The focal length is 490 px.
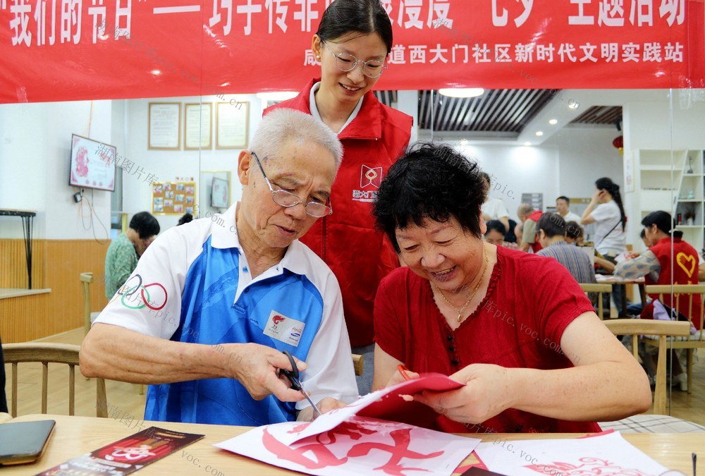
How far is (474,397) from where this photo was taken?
0.86 m

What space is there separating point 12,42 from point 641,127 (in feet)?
11.8

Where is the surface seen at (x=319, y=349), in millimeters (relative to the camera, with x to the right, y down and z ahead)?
(-86, 292, 1287)

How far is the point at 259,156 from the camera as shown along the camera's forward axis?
4.12ft

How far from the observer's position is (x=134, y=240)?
3.20 metres

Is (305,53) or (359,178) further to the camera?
(305,53)

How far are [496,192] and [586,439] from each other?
163 inches

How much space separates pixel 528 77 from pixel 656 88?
0.64 meters

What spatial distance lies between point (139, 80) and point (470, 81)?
5.69 feet

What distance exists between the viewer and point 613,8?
2316 mm

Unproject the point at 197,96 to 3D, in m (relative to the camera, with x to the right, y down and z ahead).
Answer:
(-0.92, -0.83, 2.90)

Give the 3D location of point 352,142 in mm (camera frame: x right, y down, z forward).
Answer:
(-1, -332, 1708)

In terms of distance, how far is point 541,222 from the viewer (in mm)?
3713

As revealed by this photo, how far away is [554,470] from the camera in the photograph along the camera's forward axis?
795mm

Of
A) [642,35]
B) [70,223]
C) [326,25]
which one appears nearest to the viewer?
[326,25]

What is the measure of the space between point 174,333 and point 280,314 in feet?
0.91

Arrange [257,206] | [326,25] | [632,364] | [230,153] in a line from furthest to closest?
[230,153] → [326,25] → [257,206] → [632,364]

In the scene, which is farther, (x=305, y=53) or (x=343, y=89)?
(x=305, y=53)

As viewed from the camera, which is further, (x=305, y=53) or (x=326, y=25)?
(x=305, y=53)

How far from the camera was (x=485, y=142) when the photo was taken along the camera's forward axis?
5.39 m

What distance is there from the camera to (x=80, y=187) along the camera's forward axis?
3.54 m

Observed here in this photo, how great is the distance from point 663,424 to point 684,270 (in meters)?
1.72

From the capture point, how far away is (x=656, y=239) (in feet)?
9.75
